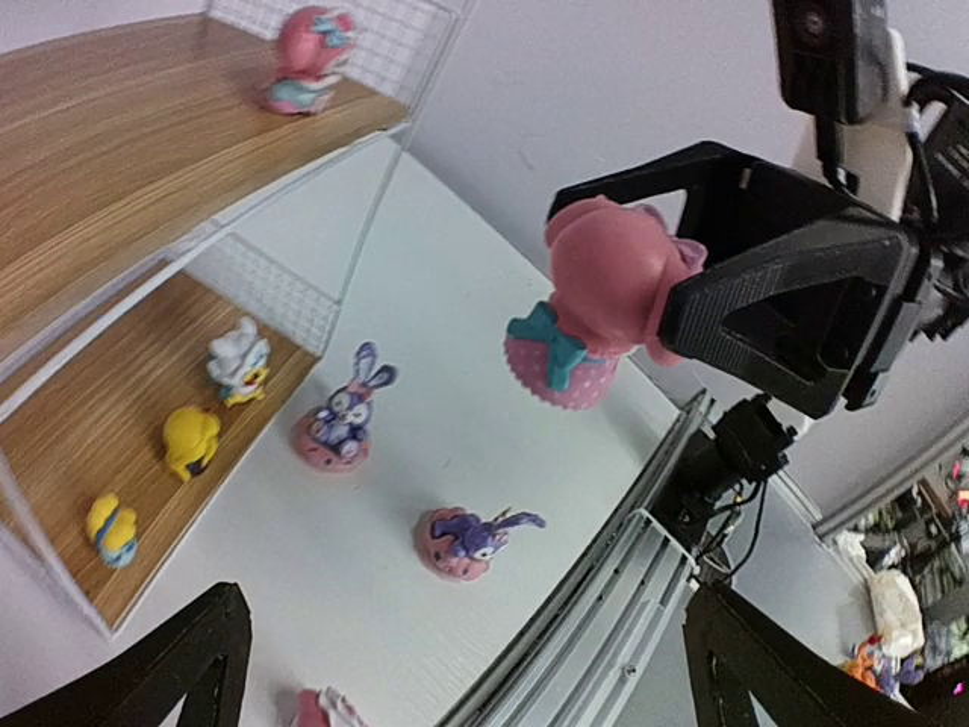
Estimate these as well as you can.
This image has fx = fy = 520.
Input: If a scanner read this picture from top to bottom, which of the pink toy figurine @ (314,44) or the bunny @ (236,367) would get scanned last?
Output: The bunny.
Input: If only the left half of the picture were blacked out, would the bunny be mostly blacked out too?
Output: Yes.
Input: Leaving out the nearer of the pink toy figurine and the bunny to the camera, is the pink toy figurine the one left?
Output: No.
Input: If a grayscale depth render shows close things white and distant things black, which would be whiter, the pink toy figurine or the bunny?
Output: The pink toy figurine.
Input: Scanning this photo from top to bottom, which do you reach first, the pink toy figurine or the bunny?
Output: The pink toy figurine.
